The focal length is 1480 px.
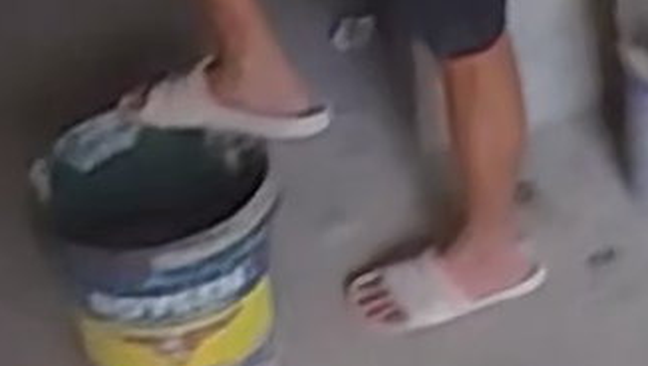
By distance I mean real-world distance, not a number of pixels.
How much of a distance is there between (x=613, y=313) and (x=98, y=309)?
651mm

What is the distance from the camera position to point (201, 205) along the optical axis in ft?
5.734

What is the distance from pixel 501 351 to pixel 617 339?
0.145m

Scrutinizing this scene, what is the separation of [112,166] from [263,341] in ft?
1.025

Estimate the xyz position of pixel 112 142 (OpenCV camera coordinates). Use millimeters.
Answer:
(-271, -53, 1915)

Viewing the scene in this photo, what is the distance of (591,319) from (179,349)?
52.0cm

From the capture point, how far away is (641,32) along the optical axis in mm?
1974

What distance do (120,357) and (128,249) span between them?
0.173 meters

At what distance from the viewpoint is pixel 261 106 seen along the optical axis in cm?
183.5

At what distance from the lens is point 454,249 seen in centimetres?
205.0

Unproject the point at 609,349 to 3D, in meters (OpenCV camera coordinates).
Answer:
(0.355, 0.207, 1.829)

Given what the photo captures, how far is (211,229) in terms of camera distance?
1695 mm

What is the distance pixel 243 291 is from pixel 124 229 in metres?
0.169

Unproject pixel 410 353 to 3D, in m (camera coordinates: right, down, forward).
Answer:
(0.109, 0.213, 1.856)

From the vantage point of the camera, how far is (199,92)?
1.843 meters

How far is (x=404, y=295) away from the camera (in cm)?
196.8

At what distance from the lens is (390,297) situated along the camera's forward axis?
6.477ft

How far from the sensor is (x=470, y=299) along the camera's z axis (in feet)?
6.425
